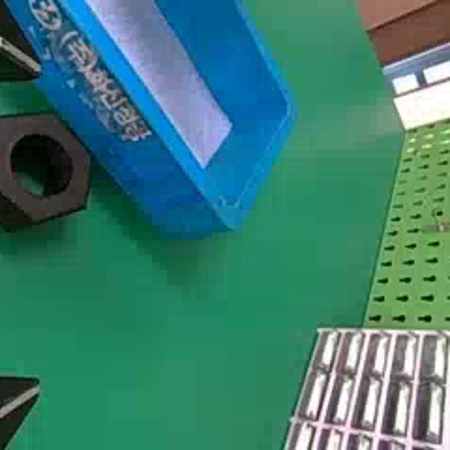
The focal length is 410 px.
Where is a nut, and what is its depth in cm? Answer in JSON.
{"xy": [25, 165], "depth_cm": 36.0}
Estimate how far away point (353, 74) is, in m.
1.007
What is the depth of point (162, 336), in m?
0.457
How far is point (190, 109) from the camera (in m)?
0.519
